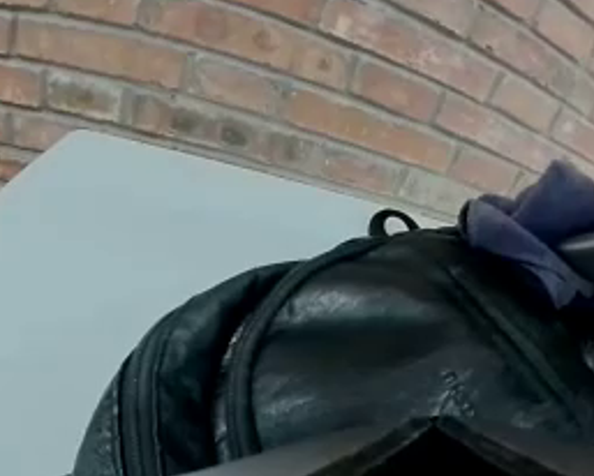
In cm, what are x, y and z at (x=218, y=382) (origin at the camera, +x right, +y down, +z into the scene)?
(-3.4, 5.8, 14.2)

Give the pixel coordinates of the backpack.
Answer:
[361,352]

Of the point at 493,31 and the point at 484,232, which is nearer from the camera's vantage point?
the point at 484,232

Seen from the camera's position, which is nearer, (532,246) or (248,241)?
(532,246)

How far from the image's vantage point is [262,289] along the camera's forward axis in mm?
173

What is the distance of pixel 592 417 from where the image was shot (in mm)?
104

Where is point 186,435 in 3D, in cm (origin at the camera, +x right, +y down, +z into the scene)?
(-4.5, 7.1, 12.5)

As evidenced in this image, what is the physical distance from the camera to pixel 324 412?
0.122m

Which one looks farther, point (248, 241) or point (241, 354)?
point (248, 241)

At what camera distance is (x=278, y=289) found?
164mm

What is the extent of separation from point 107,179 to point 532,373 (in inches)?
16.33

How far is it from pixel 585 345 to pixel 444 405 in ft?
0.311

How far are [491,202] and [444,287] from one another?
0.074 meters

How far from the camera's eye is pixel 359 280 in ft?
0.561

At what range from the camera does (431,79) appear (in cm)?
39.5

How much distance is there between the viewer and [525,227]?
173 mm

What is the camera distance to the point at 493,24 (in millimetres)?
346

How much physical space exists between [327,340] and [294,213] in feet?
0.938
